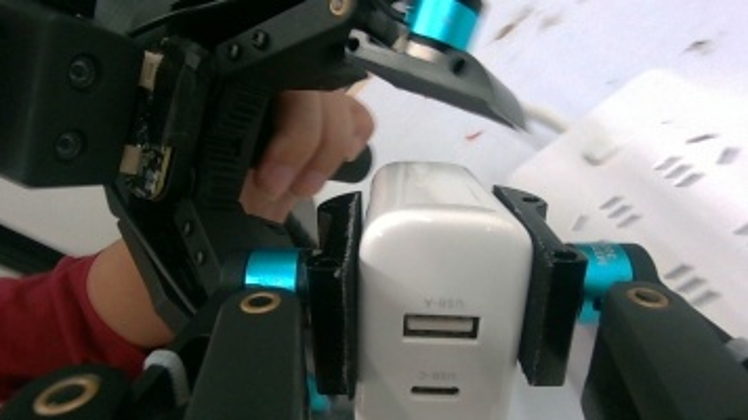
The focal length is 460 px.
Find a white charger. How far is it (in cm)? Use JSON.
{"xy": [444, 244], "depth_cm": 8.5}
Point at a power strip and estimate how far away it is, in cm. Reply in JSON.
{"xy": [679, 173], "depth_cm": 17.2}
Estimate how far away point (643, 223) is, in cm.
17.2
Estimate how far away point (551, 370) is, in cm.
9.1
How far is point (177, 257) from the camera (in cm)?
14.8
